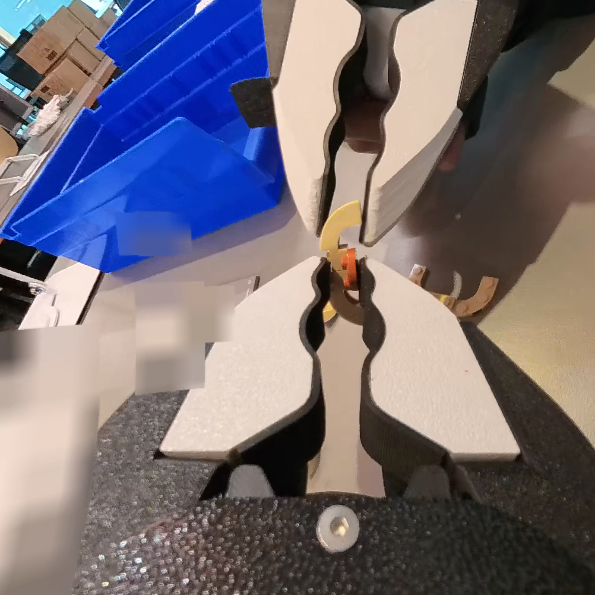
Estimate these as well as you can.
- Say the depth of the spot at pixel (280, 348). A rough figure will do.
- 86 millimeters
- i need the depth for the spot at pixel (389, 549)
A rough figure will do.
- 46 millimeters
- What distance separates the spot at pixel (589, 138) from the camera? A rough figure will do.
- 165 millimeters
